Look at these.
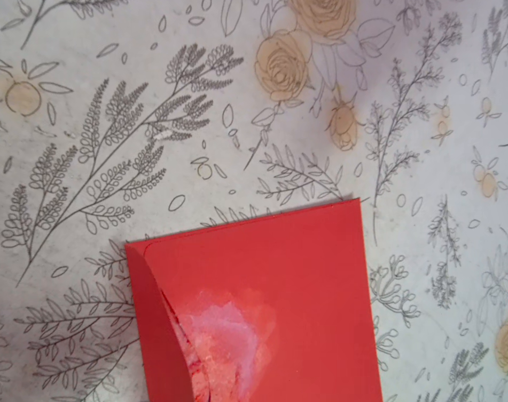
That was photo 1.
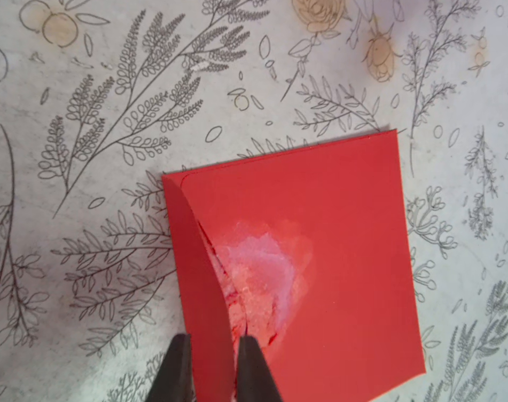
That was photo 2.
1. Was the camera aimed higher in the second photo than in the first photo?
no
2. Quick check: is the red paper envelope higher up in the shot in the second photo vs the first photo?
yes
